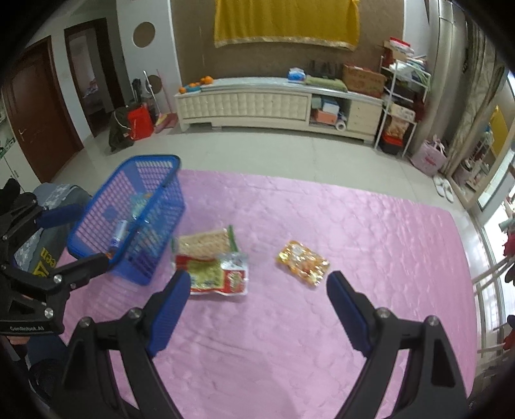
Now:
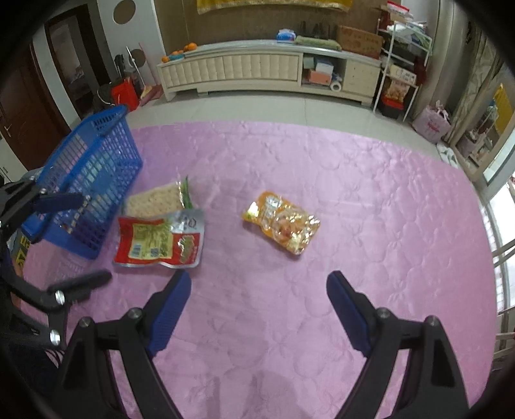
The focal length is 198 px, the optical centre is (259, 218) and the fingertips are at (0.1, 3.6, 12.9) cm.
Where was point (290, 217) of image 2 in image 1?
[309, 259]
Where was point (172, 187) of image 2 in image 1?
[219, 233]
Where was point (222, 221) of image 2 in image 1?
[261, 262]
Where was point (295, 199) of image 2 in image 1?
[312, 247]
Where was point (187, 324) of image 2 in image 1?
[237, 335]
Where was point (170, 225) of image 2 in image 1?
[220, 263]
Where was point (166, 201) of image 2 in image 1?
[215, 244]
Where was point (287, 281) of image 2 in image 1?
[308, 304]
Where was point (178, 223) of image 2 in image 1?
[227, 262]
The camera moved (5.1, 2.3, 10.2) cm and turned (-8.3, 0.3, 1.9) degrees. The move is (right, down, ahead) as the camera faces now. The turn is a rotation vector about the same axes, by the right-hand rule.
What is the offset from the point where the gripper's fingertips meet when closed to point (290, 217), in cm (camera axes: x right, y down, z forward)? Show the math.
Match in image 1: (309, 259)
Lens distortion: too large to triangulate
Depth by eye ≈ 25.2 cm
Right of the camera = (x − centre x) × depth / focal length = (290 − 259) × 25.2 / 198 = 3.9 cm
Down from the camera = (y − centre y) × depth / focal length = (217 − 218) × 25.2 / 198 = -0.1 cm
Offset = (right, down, depth) − fingertips = (3.9, -0.1, 25.2) − (0.1, 3.6, 12.9) = (3.8, -3.7, 12.3) cm
Is that point where the fingertips would close? no
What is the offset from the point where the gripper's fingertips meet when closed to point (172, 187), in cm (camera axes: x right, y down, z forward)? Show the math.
Match in image 1: (219, 233)
Lens distortion: too large to triangulate
Depth by eye ≈ 27.4 cm
Right of the camera ≈ -13.1 cm
Down from the camera ≈ -4.6 cm
Offset = (right, down, depth) − fingertips = (-13.1, -4.6, 27.4) − (0.1, 3.6, 12.9) = (-13.2, -8.2, 14.5) cm
Is that point where the fingertips would close? no
